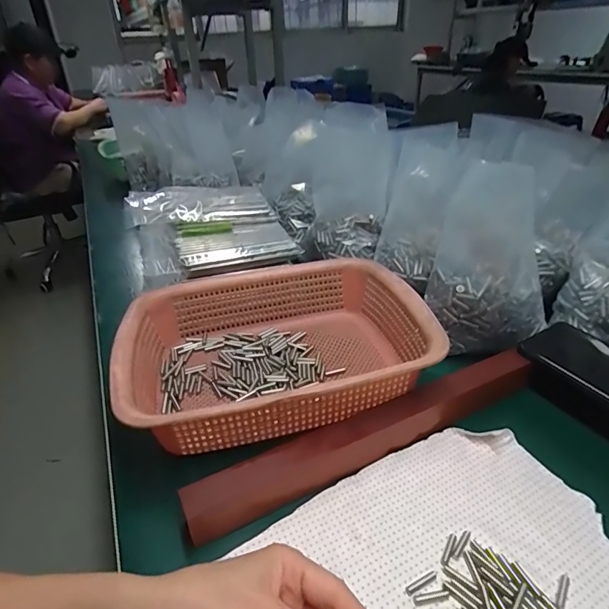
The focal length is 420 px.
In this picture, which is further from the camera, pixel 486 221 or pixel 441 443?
pixel 486 221

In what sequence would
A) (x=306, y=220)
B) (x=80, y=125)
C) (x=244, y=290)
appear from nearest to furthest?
(x=244, y=290)
(x=306, y=220)
(x=80, y=125)

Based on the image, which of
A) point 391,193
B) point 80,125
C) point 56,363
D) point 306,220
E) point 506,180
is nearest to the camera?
point 506,180

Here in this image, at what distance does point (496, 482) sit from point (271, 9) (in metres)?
1.624

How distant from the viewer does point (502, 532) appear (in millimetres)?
309

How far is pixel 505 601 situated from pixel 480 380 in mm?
182

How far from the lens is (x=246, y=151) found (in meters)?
0.817

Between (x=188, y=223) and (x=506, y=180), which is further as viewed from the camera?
(x=188, y=223)

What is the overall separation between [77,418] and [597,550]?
5.013 ft

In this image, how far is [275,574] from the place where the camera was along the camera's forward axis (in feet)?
0.744

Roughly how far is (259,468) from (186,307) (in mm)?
237

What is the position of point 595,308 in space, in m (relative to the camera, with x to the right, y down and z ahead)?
(0.312, 0.004, 0.448)

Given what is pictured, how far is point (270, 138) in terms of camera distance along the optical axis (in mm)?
844

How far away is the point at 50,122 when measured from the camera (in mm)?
1832

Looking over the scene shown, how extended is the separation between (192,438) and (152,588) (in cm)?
14.0

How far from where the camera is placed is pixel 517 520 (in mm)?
317

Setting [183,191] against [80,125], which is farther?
[80,125]

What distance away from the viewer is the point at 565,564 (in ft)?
0.947

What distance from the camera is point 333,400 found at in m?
0.361

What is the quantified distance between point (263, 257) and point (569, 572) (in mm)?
408

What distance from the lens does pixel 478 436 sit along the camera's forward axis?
1.255ft

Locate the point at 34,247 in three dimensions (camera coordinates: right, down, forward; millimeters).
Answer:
(-1421, -299, 2202)

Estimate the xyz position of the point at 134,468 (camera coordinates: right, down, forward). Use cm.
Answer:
(-14.5, 14.0, 35.6)
